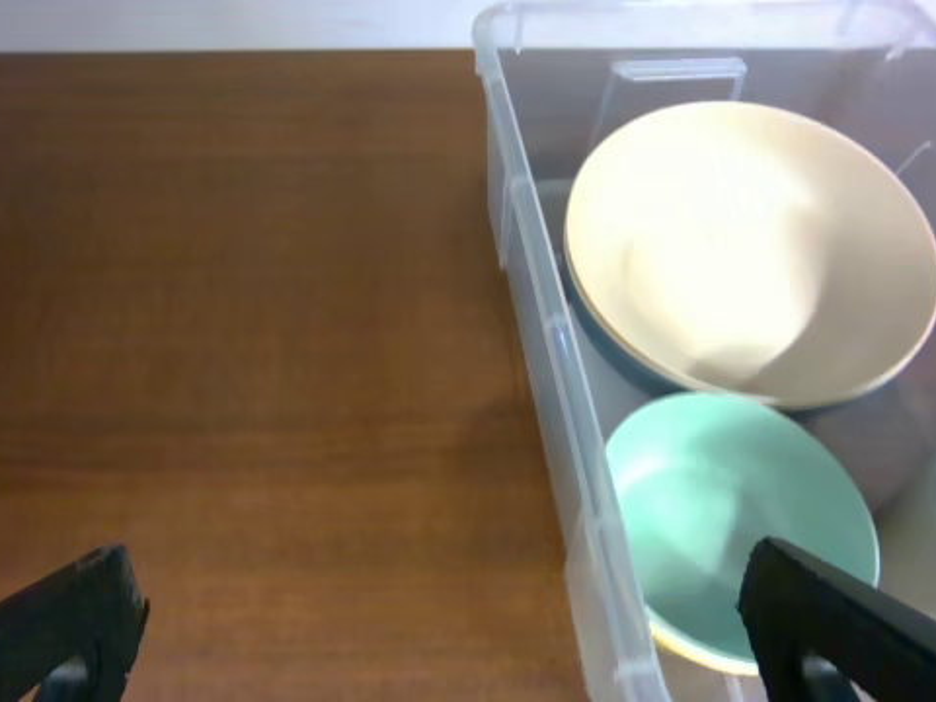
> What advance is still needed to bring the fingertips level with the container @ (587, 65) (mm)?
roughly 375 millimeters
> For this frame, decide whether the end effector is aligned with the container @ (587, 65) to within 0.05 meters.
no
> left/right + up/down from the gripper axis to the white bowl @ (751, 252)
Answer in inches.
right by 7.7 inches / down by 1.9 inches
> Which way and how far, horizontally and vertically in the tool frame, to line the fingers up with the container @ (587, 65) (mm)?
right by 90 millimeters / up by 60 millimeters
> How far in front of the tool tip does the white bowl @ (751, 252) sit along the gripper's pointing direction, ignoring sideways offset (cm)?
roughly 32.2 centimeters
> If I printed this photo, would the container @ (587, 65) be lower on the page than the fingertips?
no
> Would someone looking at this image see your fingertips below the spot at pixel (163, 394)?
yes
